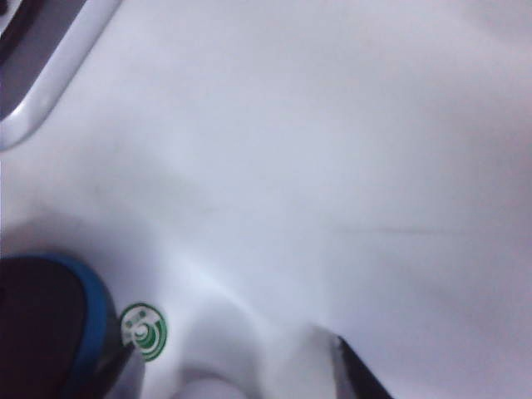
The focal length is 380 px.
The blue mouse at (50, 333), left of the hand or right of it?
=> Left
Where along the depth axis is the blue mouse at (50, 333), counting from the camera?
=> 9.7 cm
